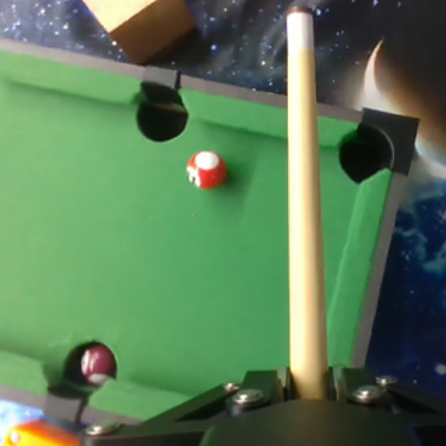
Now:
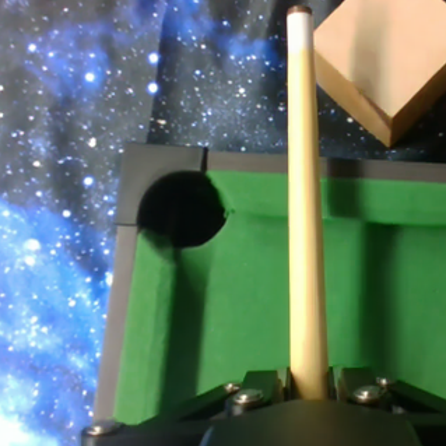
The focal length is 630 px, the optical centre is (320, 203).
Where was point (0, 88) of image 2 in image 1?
out of view
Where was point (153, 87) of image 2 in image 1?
out of view
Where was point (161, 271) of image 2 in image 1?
out of view
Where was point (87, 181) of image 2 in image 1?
out of view
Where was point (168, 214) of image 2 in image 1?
out of view
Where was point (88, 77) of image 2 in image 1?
out of view
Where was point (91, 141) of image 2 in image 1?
out of view
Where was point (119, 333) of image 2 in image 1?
out of view
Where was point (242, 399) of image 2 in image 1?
on the gripper
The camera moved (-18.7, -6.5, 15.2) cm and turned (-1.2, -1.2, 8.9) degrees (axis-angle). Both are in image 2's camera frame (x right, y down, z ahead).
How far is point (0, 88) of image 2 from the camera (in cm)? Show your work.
In image 1: out of view, so can't triangulate
Estimated depth: about 36.9 cm
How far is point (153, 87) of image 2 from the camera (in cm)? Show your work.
In image 1: out of view, so can't triangulate
Estimated depth: about 36.2 cm
